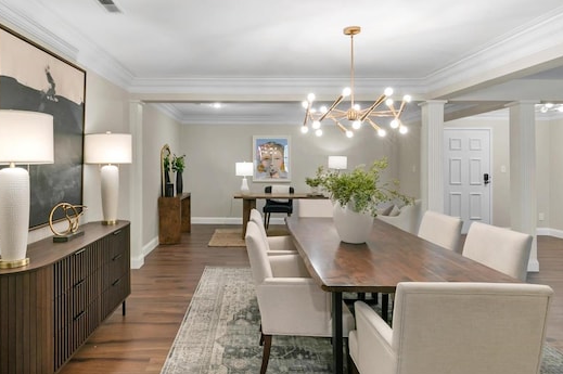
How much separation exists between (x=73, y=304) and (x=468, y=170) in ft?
23.7

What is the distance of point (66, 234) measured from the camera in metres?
2.37

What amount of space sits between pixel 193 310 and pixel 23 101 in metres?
2.07

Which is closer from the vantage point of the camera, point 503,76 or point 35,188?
point 35,188

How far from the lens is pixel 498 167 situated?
7343 millimetres

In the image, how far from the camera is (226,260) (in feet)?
15.8

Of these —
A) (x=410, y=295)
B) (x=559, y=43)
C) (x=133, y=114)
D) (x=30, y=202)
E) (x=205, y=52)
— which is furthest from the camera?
(x=133, y=114)

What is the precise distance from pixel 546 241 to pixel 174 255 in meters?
6.20

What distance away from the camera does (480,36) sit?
3202 mm

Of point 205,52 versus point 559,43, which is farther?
point 205,52

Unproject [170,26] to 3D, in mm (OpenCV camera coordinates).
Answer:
(-888, -1286, 2818)

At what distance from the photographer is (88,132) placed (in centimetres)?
316

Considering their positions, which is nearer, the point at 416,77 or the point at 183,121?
the point at 416,77

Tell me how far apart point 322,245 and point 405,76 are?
9.47 feet

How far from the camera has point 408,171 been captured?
7.41 metres

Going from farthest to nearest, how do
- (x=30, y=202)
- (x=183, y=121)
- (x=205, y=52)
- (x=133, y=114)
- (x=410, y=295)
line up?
(x=183, y=121), (x=133, y=114), (x=205, y=52), (x=30, y=202), (x=410, y=295)

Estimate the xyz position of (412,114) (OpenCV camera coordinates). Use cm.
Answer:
(249, -139, 703)

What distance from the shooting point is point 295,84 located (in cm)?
449

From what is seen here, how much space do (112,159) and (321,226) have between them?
1943 millimetres

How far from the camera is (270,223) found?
25.8ft

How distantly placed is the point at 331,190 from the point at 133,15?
1.94 meters

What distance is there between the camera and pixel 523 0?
8.32ft

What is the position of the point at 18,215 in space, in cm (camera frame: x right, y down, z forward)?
(-130, 14, 172)
